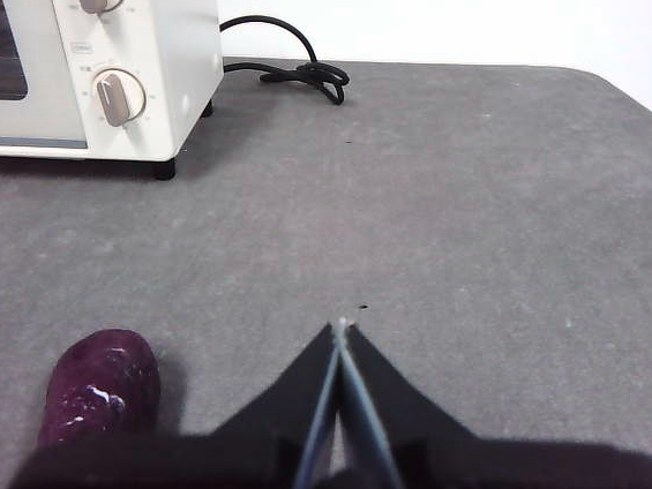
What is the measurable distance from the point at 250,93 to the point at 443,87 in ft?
0.83

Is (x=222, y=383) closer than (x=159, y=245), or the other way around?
(x=222, y=383)

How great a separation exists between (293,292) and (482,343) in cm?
11.9

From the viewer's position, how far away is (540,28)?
0.74 m

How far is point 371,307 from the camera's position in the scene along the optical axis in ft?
1.06

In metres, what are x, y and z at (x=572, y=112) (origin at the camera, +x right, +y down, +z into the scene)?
(0.298, -0.160, 0.619)

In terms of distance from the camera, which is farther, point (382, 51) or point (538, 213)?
point (382, 51)

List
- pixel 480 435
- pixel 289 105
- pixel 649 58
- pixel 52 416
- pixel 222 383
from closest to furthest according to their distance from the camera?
pixel 52 416 → pixel 480 435 → pixel 222 383 → pixel 289 105 → pixel 649 58

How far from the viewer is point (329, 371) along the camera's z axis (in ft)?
0.34

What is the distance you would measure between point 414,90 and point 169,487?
0.67 metres

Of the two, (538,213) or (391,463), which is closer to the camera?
(391,463)

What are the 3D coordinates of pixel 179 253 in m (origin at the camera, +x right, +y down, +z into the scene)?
(-0.100, 0.006, 0.362)

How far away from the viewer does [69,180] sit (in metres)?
0.43

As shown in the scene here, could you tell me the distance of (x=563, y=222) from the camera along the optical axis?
1.355ft

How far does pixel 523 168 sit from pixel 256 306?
30.6 centimetres

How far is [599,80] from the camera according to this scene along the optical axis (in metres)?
0.73

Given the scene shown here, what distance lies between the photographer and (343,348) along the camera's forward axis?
0.11 meters

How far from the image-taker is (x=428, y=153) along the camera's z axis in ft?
1.68

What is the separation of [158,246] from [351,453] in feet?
0.95

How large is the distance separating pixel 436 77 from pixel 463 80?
36 mm

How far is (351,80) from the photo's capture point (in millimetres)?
691

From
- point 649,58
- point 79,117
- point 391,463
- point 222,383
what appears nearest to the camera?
point 391,463

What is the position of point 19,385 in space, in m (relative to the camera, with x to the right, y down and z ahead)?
(-0.152, 0.070, 0.265)
